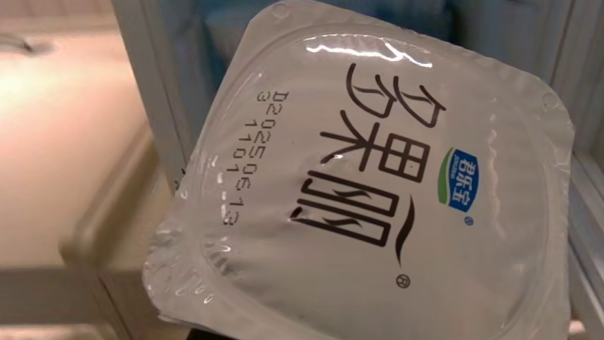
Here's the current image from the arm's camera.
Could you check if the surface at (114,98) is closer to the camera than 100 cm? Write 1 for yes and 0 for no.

1

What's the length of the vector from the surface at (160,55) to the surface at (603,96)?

34.7 cm.

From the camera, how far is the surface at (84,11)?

99.7 cm.

